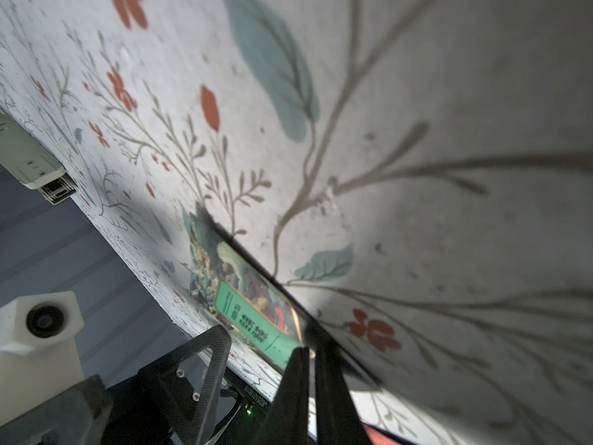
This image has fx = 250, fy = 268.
[request] Estimate the sideways and vertical offset of the green tea bag located at (245, 308) from the gripper's line of sight. Answer in mm.
[reply] Left by 32 mm, up by 6 mm
[request] how much further forward from the gripper tips to the green tea bag located at (245, 308)
Answer in mm.
[reply] 19 mm
